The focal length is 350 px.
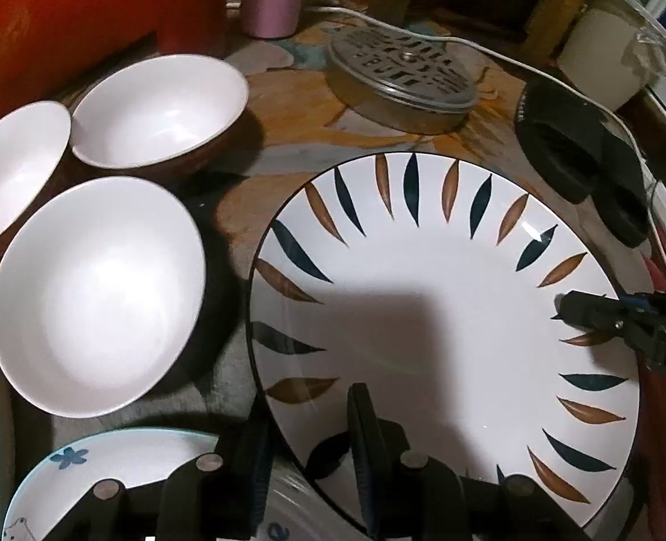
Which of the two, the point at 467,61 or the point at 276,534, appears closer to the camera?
the point at 276,534

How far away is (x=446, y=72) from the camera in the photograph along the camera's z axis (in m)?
0.268

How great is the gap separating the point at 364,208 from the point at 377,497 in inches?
5.36

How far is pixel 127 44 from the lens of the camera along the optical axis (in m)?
0.238

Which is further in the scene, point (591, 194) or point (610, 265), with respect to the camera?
point (591, 194)

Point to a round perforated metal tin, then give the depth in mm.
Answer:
(402, 80), 238 mm

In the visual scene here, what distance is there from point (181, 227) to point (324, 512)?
144 millimetres

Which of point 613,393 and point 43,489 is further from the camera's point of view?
point 613,393

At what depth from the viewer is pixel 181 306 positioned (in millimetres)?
129

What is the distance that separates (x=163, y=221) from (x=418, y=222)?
127mm

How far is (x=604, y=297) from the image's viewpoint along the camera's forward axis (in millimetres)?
156

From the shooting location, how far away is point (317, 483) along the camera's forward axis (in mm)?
89

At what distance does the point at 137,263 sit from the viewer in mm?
148

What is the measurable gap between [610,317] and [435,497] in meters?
0.144

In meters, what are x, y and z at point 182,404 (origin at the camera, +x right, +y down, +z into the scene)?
(-0.071, 0.063, 0.147)

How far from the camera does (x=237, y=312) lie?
0.174 m

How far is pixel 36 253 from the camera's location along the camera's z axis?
0.124m

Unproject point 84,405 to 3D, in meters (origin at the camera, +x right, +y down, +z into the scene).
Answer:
(-0.092, 0.048, 0.099)
